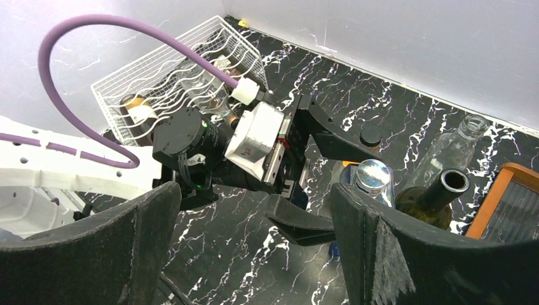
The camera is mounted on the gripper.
Question: Which side of the image, right or left, is farther from the silver cap at (373, 174)?
Answer: Left

Question: Should the camera pan left to bring the silver cap at (373, 174) to the centre of the shot?
Answer: No

